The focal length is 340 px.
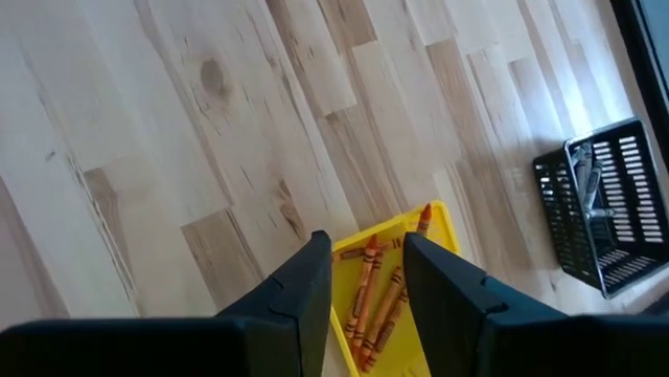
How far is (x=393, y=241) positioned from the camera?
0.967 feet

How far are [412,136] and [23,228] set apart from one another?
0.310 metres

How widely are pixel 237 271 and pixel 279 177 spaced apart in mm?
83

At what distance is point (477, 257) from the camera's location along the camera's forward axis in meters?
0.338

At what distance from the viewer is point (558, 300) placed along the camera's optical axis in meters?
0.366

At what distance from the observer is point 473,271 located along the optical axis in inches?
3.00

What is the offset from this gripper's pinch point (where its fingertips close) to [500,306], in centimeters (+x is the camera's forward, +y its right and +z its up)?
(-4.8, 1.8, -0.3)

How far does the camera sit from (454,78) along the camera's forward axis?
33.9 centimetres

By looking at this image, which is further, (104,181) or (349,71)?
(349,71)

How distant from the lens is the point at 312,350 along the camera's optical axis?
6.9cm

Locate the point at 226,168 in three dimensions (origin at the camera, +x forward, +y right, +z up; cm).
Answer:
(27.1, -9.2, 1.6)

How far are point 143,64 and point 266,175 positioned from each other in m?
0.125

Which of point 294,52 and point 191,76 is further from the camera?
point 294,52

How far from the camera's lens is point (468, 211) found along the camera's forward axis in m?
0.337

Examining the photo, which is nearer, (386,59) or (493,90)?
(386,59)

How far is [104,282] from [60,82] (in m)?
0.147

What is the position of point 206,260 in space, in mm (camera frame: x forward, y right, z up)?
(264, -105, -56)

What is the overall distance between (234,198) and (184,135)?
6.2 cm

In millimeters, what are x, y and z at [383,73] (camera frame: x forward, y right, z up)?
(316, 40, 107)

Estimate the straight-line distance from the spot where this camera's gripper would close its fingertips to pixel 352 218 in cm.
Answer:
19.2

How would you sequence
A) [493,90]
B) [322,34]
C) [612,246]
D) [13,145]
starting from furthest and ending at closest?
[612,246], [493,90], [322,34], [13,145]

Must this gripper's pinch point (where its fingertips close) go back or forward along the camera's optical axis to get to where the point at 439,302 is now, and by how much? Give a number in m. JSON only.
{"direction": "back", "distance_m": 0.033}

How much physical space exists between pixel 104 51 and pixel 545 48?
1.408 ft

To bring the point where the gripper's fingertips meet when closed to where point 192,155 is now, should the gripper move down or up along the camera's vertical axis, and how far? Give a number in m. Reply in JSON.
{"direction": "up", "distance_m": 0.044}

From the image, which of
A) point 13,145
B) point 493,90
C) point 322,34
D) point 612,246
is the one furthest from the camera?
point 612,246

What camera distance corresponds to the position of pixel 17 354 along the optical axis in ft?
0.114

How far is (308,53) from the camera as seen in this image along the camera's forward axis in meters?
0.296
